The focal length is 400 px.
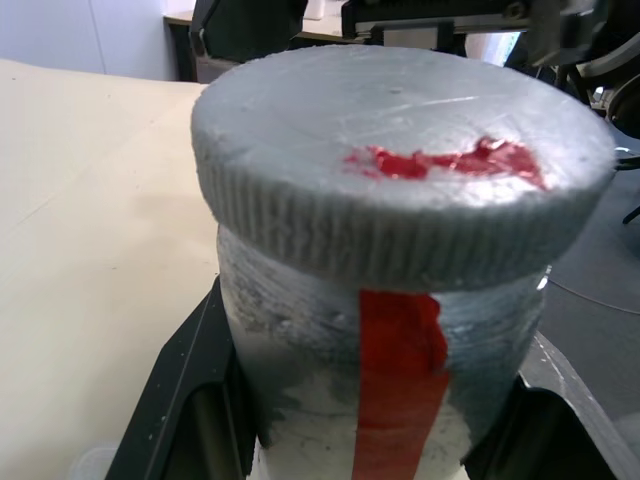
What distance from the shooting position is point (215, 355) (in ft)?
0.202

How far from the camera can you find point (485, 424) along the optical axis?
6.1cm

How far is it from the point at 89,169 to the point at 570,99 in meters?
0.434

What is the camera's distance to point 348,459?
0.061m

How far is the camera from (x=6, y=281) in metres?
0.262

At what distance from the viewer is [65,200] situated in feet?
1.141

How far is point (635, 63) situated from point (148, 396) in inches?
12.16

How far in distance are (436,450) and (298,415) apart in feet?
0.073

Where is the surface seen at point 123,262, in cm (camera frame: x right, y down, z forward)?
(-14.2, 1.5, 28.3)

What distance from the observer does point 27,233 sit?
1.004ft

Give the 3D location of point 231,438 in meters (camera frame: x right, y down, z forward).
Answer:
(-0.014, 0.032, 0.062)

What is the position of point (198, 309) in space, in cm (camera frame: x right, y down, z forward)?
(-2.2, 1.2, 7.2)

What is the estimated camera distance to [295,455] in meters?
0.064

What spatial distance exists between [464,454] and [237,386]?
0.039 metres

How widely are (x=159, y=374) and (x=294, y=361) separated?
0.072 feet

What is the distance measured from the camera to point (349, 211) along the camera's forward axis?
48 mm

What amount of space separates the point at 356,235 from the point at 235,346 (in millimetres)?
28

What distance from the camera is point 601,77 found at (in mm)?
248
